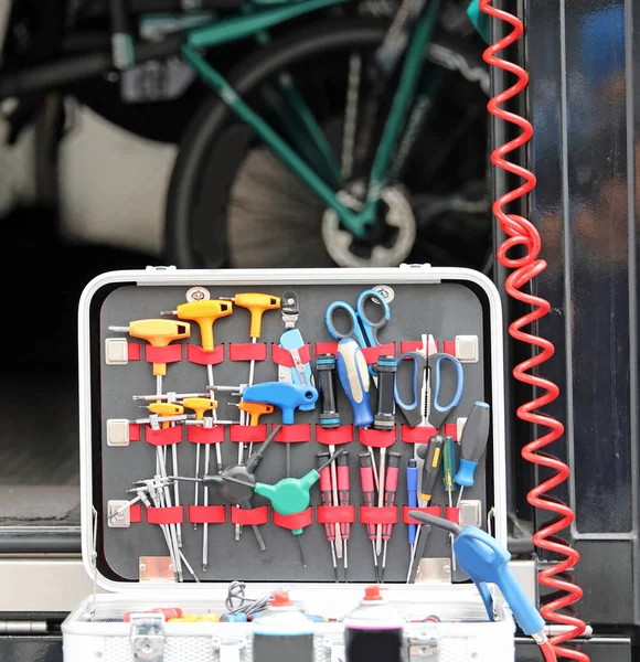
How wide is the scissors at column 430, row 385 where the fingers would close on it? Answer: Maybe 0.08 meters.
What is the length of the red-handled screwdriver at column 390, row 501 at its widest or tallest, whichever is longer? Answer: Looks like 0.15 meters.
If you measured straight from the black-handled screwdriver at column 427, row 487 to the tool case lid at column 274, row 285 with a ruler, what would you get? Answer: Roughly 0.29 meters in a straight line.
Looking at the picture, what's the actual width of the tool case lid? Answer: About 0.48 meters.
